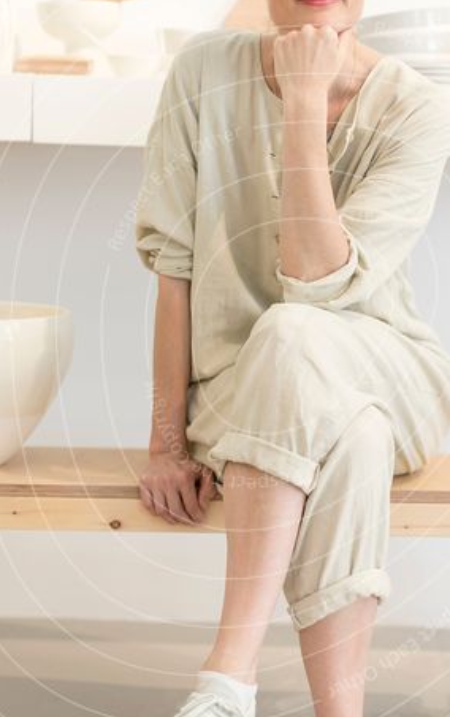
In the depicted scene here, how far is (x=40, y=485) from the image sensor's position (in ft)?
5.25

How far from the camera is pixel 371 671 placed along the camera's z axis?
189 centimetres

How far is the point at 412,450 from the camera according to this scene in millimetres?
1568

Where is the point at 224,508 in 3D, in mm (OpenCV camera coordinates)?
(-1, 132, 1479)

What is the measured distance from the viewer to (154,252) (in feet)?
5.39

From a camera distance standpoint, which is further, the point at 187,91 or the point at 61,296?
the point at 61,296

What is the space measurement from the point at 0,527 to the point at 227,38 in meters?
0.52

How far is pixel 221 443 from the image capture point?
141 centimetres

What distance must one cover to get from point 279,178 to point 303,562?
40 cm

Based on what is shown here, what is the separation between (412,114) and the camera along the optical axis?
1.55m

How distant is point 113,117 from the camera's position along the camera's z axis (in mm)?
1777

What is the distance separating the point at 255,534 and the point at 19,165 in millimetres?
810

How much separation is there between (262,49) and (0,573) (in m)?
0.81

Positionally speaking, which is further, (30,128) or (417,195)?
(30,128)

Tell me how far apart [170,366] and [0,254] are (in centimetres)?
50

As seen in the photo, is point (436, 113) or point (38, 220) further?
point (38, 220)

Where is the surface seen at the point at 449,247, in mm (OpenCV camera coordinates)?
(272, -135, 2038)

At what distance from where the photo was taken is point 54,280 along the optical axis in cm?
206

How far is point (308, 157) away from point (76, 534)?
0.83 m

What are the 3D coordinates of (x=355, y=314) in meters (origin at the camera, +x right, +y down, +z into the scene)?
(0.12, -0.04, 1.55)

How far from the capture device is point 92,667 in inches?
74.8
